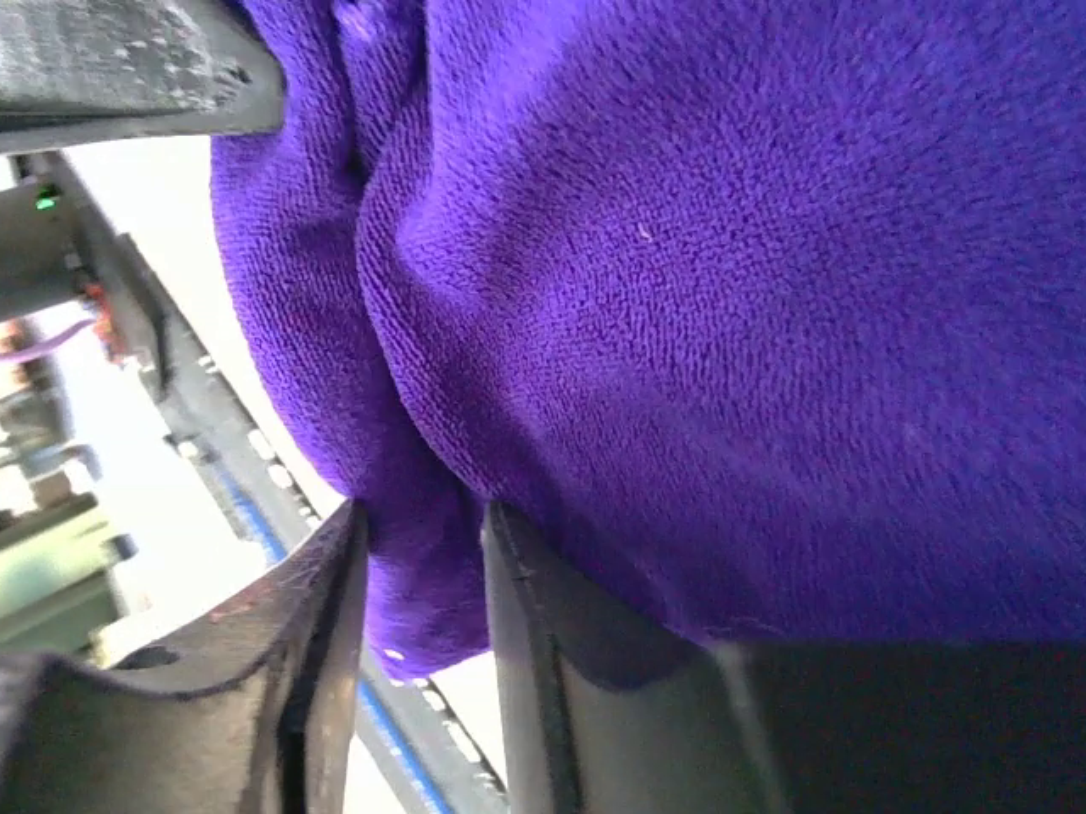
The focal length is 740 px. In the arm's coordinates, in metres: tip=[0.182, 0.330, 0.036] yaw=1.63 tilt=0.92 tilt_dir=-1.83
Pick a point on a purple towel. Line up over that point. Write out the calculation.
Purple towel: at (696, 270)
Going straight down, the gripper lands at: (439, 508)
Error right in the picture ≈ 0.040 m
Error up in the picture ≈ 0.064 m
Picture right, in the arm's axes = (cos(yaw), sin(yaw)) = (cos(1.63), sin(1.63)) = (-0.059, 0.998)
Picture up, in the arm's axes = (-sin(yaw), cos(yaw)) = (-0.998, -0.059)
Move = error right × picture right + error up × picture up = 0.040 × (-0.059, 0.998) + 0.064 × (-0.998, -0.059) = (-0.066, 0.036) m
Target = tip + move = (0.182, 0.330) + (-0.066, 0.036) = (0.116, 0.366) m
Distance to move = √((-0.066)² + 0.036²) = 0.075 m
Lined up before moving (within 0.02 m)? 0.075 ≥ 0.02, so no
